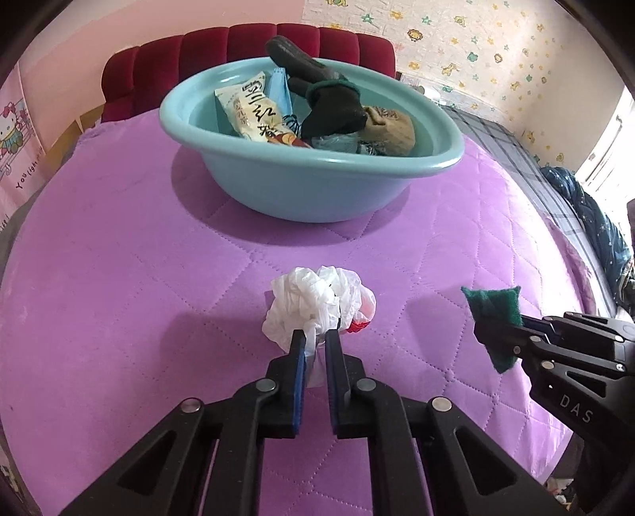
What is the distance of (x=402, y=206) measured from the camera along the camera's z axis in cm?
23.3

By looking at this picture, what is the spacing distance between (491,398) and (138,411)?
0.893 ft

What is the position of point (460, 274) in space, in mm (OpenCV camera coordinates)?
(140, 0, 202)

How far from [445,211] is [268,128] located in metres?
0.204

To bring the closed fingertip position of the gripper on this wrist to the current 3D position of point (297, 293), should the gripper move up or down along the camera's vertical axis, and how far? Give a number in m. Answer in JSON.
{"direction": "up", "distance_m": 0.026}

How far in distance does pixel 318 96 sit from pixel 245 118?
0.228 ft

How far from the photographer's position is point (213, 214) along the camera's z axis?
0.197 m

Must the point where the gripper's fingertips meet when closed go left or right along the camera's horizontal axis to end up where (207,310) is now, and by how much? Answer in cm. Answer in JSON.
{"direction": "left", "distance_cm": 7.3}

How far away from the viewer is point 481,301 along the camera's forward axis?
0.127m

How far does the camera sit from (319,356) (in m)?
0.122

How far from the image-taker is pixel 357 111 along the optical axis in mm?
178

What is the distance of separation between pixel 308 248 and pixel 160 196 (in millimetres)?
156

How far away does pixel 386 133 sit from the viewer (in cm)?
19.4

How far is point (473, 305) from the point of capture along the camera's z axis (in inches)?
5.20

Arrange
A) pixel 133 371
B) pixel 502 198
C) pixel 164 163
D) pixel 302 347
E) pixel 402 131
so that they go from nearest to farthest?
pixel 302 347 < pixel 133 371 < pixel 402 131 < pixel 164 163 < pixel 502 198

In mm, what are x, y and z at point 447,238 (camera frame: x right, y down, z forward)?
(136, -37, 221)

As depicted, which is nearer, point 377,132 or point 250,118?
point 250,118

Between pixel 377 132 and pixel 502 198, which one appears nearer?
pixel 377 132

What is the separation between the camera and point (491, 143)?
946 millimetres

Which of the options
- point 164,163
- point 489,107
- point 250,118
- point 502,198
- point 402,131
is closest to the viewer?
point 250,118

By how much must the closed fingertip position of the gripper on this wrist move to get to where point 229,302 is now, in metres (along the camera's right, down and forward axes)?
(-0.058, -0.015, 0.033)

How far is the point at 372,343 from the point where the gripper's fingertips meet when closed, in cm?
5.5

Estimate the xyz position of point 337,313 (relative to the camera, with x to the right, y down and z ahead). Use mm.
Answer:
(12, 20, 123)

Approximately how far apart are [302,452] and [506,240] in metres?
0.314

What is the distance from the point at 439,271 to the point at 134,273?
26.1cm

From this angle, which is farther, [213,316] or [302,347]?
[213,316]

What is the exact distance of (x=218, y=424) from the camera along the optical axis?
6.2cm
